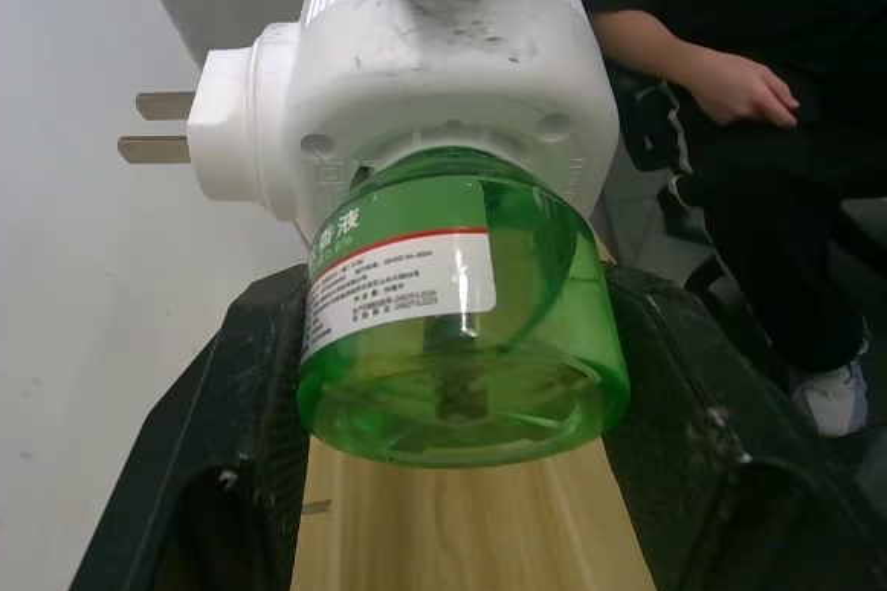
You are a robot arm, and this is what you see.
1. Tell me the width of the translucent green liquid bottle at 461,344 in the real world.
~3.6 centimeters
